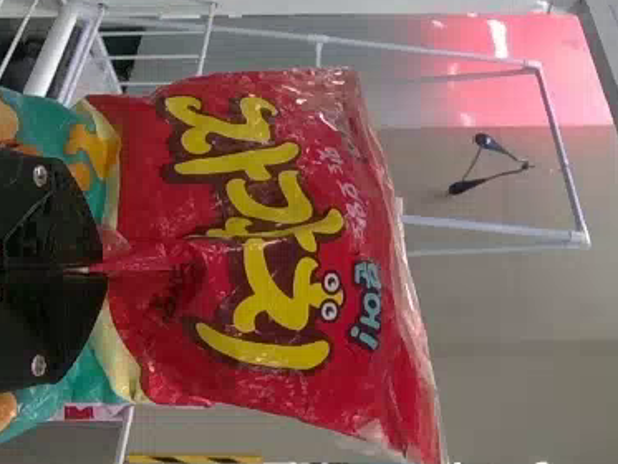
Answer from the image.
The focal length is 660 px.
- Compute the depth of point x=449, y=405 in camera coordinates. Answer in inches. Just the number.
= 64.2
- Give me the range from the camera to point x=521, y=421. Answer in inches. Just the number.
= 67.1
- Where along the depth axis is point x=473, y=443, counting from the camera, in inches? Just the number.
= 72.4
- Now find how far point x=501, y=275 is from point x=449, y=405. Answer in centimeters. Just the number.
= 37.8
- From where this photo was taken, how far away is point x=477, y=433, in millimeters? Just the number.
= 1779
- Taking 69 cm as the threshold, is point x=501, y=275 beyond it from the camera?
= yes
